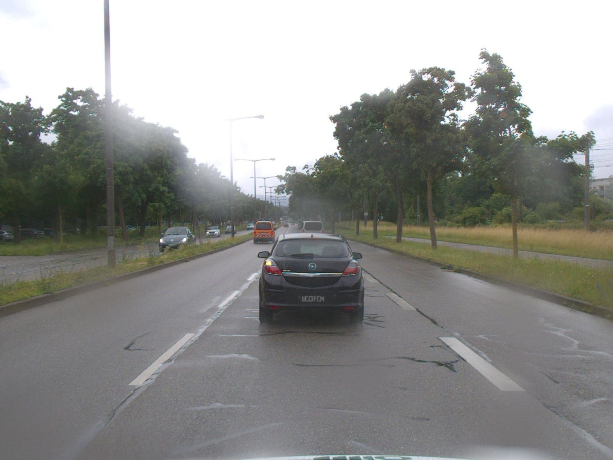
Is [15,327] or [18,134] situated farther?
[18,134]

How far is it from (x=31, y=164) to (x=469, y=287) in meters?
57.0

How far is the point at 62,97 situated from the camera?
62.4 m

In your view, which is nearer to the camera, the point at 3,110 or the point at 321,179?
the point at 3,110

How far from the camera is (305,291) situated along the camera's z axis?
8.88 metres

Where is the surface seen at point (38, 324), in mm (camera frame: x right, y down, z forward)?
(-4198, 1415, 9864)

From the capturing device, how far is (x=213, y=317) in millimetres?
10659

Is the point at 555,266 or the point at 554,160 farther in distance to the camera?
the point at 554,160

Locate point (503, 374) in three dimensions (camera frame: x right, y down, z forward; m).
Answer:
(2.11, 1.47, 6.56)

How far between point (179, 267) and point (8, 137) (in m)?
45.0

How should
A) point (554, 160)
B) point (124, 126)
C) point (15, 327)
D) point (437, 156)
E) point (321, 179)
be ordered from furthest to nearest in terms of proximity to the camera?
point (321, 179) > point (124, 126) > point (437, 156) > point (554, 160) > point (15, 327)

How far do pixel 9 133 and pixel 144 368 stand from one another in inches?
2579

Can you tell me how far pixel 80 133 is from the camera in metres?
59.8

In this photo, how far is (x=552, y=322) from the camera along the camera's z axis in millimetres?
10332

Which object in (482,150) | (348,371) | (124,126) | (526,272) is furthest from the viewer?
(124,126)

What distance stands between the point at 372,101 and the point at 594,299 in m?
32.5

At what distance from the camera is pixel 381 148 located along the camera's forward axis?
148 feet

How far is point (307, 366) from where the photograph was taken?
28.8 ft

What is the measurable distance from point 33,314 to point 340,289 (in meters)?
5.55

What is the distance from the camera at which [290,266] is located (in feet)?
29.4

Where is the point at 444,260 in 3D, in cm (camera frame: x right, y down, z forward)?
(575, 122, 2550)

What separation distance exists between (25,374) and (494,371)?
5047 mm

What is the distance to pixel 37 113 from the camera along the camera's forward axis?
62.0 m
